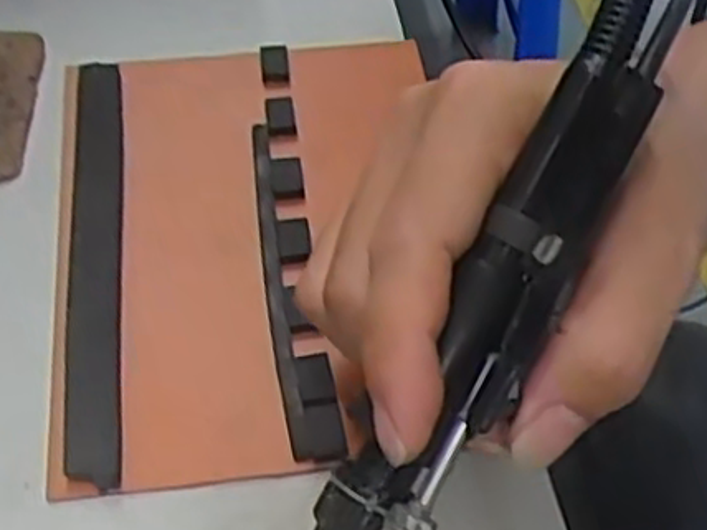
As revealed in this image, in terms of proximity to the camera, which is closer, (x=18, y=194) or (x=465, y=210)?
(x=465, y=210)

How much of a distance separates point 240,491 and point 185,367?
0.042 m

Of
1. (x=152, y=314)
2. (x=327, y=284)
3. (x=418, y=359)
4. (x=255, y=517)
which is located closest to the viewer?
(x=418, y=359)

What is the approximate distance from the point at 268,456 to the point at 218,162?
0.359 ft

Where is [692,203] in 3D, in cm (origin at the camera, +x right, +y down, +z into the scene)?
(8.4, -1.5, 25.5)

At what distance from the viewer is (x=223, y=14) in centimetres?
44.5

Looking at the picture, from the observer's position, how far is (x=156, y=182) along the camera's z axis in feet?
1.146

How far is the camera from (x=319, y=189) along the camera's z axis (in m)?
0.348

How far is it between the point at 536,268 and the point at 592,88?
42mm

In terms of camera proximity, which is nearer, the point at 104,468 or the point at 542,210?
the point at 542,210

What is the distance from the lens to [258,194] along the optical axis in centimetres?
34.3

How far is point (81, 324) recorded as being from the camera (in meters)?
0.307

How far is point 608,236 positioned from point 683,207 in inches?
1.09

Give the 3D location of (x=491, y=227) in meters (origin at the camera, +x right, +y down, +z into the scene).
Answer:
(0.030, -0.008, 0.229)

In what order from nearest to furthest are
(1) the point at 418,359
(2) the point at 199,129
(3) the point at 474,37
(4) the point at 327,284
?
(1) the point at 418,359, (4) the point at 327,284, (2) the point at 199,129, (3) the point at 474,37

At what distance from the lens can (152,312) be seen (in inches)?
12.54

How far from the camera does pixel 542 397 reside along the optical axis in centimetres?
23.0

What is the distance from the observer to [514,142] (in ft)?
0.766

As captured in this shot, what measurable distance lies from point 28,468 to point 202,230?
0.304 feet

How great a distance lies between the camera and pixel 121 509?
0.284m

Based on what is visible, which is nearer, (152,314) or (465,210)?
(465,210)

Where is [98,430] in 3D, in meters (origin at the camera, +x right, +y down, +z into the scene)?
(-0.071, 0.046, 0.289)

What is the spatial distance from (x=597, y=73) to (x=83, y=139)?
0.621 feet
